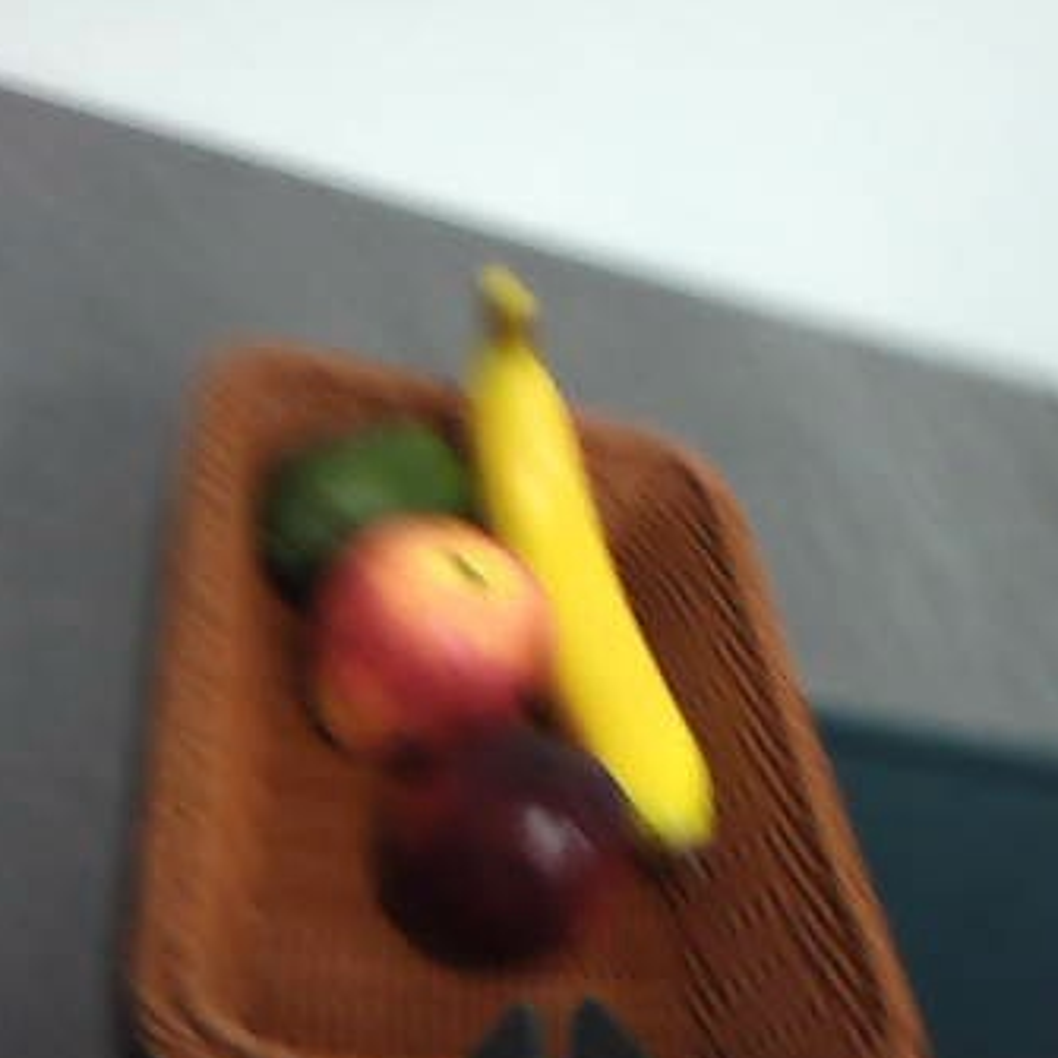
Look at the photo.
will need to grip the red-yellow apple at (431, 645), how wide is it
A rough figure will do.

0.07 m wide.

Compare the depth of the banana at (620, 715) and the wicker basket at (292, 1009). Which is farther?

It's the banana.

What's the spatial distance between the banana at (620, 715) and the red-yellow apple at (431, 645)? A rough figure will do.

Just about 0.07 m.

